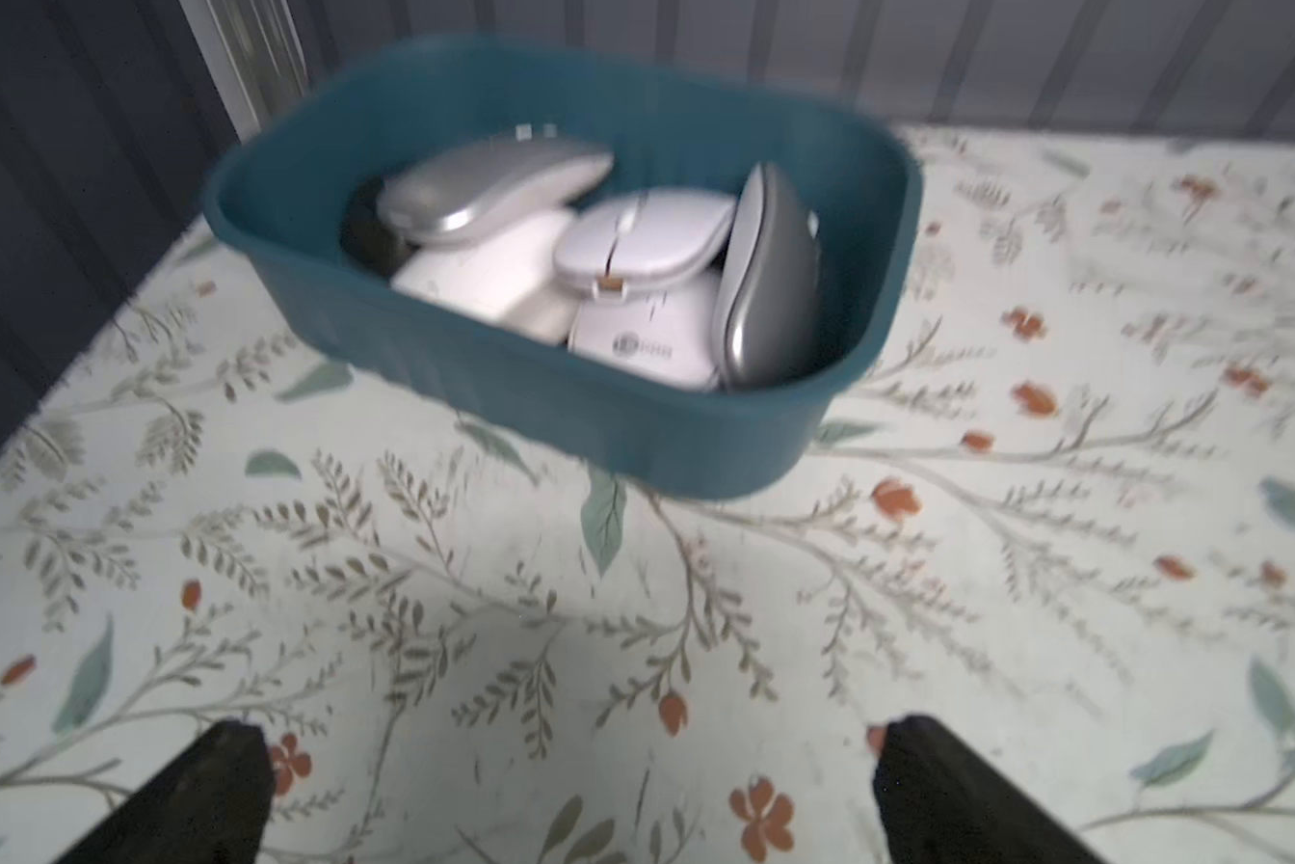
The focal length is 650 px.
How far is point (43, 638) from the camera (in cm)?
20.4
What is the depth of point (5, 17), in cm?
28.9
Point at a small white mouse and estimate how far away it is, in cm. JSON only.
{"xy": [639, 244], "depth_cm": 22.1}
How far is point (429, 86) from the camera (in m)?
0.32
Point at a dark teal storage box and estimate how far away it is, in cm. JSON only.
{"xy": [440, 91], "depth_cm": 31.9}
